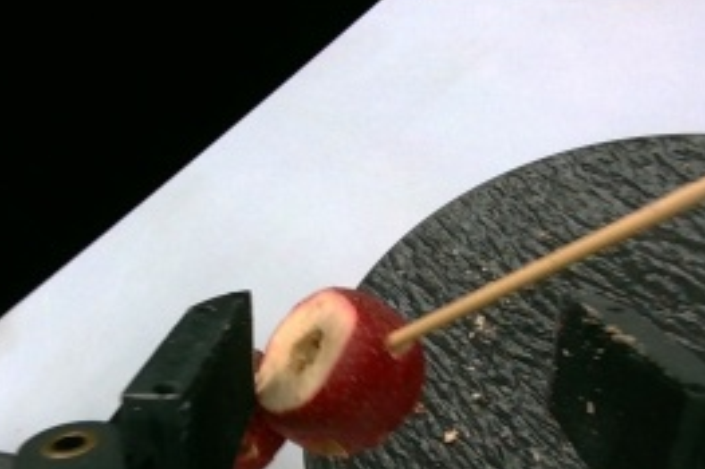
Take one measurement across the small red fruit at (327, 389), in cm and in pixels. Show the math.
True span ≈ 2.7 cm
Endpoints: (290, 437), (392, 309)
Span in pixels = √((392 − 290)² + (437 − 309)²) = 164 px
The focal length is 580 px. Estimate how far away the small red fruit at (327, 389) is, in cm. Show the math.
Distance = focal length × true span / span in pixels = 580 × 2.7 / 164 = 9.5 cm
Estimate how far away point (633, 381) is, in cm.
8.0
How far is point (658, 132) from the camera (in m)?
0.27
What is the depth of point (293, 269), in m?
0.33
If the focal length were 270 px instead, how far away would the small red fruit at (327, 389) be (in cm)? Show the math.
Distance = focal length × true span / span in pixels = 270 × 2.7 / 164 = 4.4 cm
